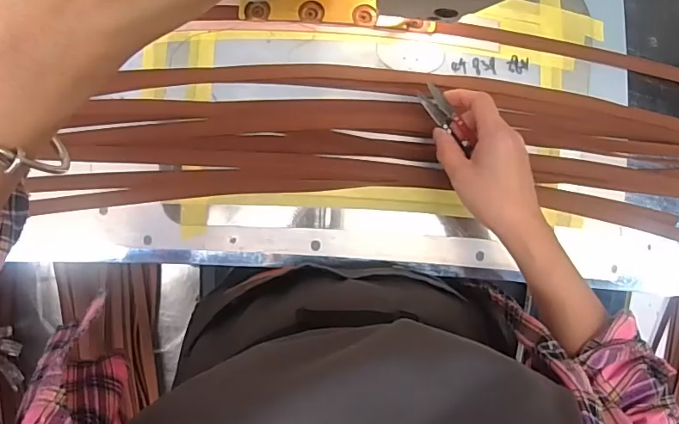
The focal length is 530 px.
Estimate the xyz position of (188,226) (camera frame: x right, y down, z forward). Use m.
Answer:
(-0.140, 0.011, 0.482)

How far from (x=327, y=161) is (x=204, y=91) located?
135 millimetres

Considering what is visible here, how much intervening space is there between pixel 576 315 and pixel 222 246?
0.315 m

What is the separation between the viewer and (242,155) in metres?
0.477

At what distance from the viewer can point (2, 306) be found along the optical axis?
68.8 cm

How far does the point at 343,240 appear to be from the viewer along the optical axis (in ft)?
1.621

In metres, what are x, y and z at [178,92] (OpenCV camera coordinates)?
(-0.149, -0.118, 0.479)

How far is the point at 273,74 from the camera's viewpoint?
491mm

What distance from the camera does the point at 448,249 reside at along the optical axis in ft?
1.642

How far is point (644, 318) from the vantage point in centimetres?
89.1

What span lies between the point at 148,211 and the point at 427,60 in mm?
301

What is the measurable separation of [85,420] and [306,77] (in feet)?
1.156

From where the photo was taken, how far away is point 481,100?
1.375 ft

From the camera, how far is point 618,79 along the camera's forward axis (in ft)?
1.679

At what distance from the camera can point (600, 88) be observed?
1.668ft

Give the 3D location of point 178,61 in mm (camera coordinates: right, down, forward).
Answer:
(-151, -150, 478)
